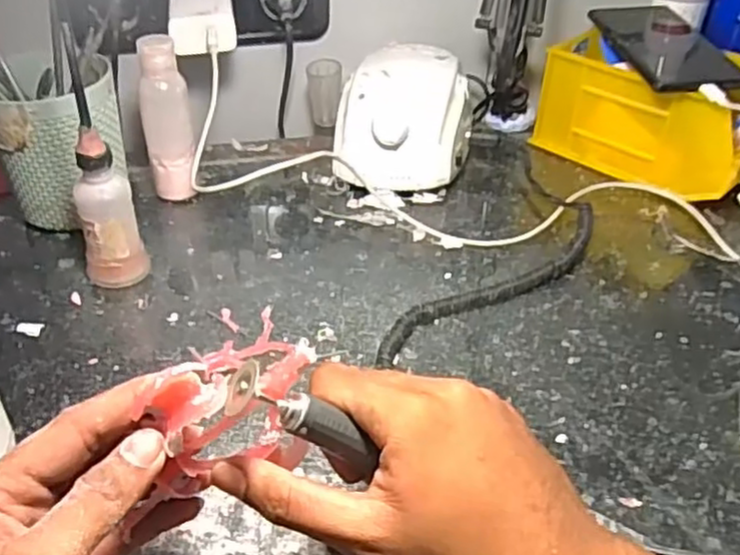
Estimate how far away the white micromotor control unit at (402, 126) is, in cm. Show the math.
Edges: (403, 43), (403, 192)
Actual size ≈ 12.5 cm
Apparent size = 192 − 43 = 149 px
Focal length ≈ 710 px
Depth = focal length × actual size ÷ apparent size = 710 × 12.5 ÷ 149 = 59.6 cm
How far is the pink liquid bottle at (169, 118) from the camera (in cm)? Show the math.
Edges: (153, 34), (178, 201)
Actual size ≈ 13.1 cm
Apparent size = √((178 − 153)² + (201 − 34)²) = 169 px
Depth = focal length × actual size ÷ apparent size = 710 × 13.1 ÷ 169 = 55.0 cm
